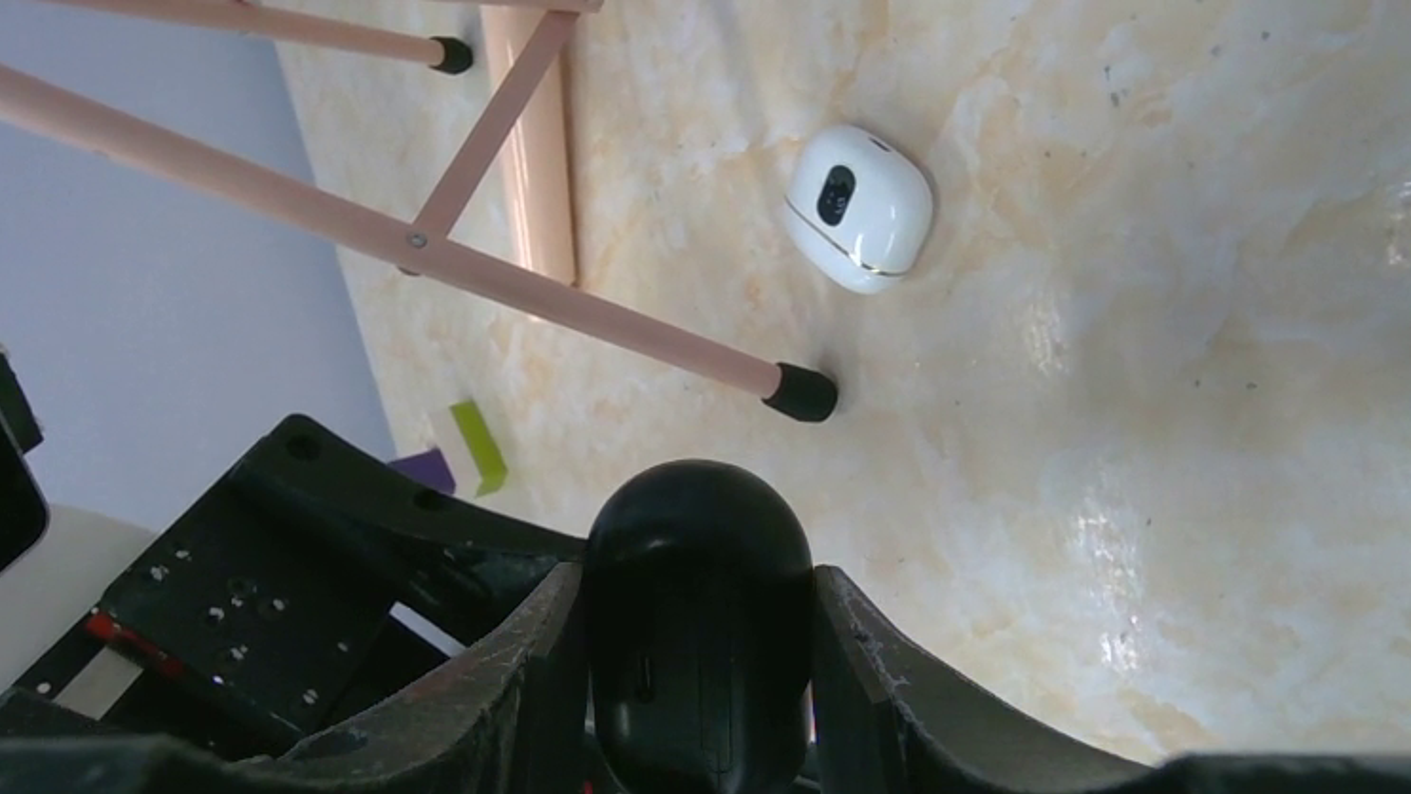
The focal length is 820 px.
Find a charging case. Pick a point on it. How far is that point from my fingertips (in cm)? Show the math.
Where the fingertips would meet: pixel (707, 575), depth ≈ 14.9 cm
Charging case: pixel (861, 204), depth ≈ 25.5 cm
Ahead = object depth - fingertip depth = 25.5 - 14.9 = 10.6 cm
Right of the fingertips ≈ 4.5 cm
Down from the fingertips ≈ -10.0 cm
Distance = √(ahead² + right² + down²) = √(10.6² + 4.5² + (-10.0)²) = 15.3 cm
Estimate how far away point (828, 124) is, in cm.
28.6
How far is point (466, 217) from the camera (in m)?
0.538
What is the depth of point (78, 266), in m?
0.723
